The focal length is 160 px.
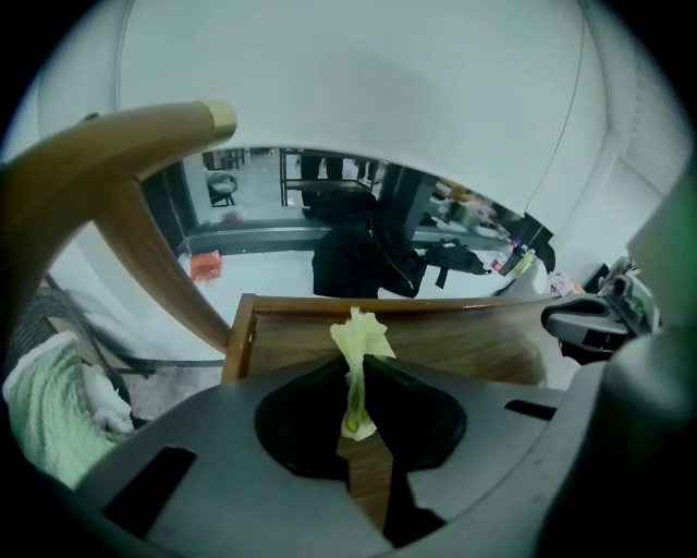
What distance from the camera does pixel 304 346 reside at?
113 mm

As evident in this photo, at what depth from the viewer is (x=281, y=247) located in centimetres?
58.4

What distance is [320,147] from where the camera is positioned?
30.8 cm

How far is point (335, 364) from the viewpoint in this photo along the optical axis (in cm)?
8.6

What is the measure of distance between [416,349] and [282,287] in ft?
1.48

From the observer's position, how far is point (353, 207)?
2.225ft

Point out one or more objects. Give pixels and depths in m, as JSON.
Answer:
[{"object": "cloth", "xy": [357, 354], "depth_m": 0.095}]

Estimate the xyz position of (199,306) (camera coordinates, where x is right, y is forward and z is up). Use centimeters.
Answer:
(-7.9, 6.6, -1.5)

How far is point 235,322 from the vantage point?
0.333ft

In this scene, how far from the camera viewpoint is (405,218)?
1.946ft

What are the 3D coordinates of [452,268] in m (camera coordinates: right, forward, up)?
(0.485, 0.728, 0.042)

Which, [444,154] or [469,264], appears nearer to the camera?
[444,154]

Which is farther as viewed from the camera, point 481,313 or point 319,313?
point 481,313

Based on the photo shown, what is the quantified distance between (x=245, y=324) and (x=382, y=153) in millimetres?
446

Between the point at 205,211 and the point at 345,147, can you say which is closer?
the point at 345,147

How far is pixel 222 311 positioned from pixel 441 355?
52.5cm

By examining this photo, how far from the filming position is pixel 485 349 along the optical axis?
139 millimetres

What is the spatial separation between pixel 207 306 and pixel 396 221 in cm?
57.8
